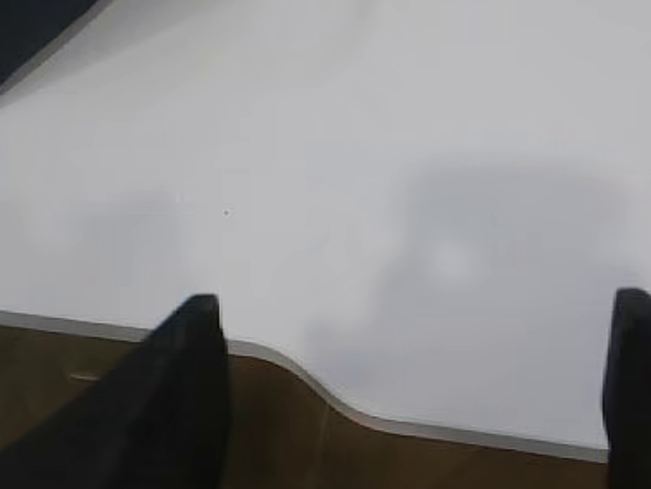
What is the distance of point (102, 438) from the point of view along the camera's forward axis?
85mm

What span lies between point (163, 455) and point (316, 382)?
0.27 metres

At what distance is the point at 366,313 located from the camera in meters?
0.38

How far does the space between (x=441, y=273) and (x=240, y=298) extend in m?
0.09

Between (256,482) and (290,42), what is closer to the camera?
(290,42)

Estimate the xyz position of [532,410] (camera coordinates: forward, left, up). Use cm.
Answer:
(34.7, -8.5, -6.8)

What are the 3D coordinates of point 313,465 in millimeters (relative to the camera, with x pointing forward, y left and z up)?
(1133, 13, -283)

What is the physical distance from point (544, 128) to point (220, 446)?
0.33 m

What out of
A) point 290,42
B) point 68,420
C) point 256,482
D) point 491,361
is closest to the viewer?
point 68,420

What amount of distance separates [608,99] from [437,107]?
90 mm

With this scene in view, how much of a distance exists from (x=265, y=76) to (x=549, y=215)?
0.546 ft

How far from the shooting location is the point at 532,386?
1.153 ft

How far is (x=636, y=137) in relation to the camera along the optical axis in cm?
41.0

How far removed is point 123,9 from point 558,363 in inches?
11.99

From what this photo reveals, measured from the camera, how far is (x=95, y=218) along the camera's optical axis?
0.41 m

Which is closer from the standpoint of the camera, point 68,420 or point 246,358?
point 68,420

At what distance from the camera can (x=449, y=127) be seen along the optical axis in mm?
422

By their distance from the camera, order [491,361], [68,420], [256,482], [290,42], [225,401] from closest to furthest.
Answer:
1. [68,420]
2. [225,401]
3. [491,361]
4. [290,42]
5. [256,482]

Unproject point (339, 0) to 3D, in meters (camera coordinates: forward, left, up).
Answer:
(0.473, -0.007, 0.138)

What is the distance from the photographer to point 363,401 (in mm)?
355

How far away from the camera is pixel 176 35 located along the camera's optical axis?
1.532ft

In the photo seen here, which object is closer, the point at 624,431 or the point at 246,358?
the point at 624,431

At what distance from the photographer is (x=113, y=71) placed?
0.46m
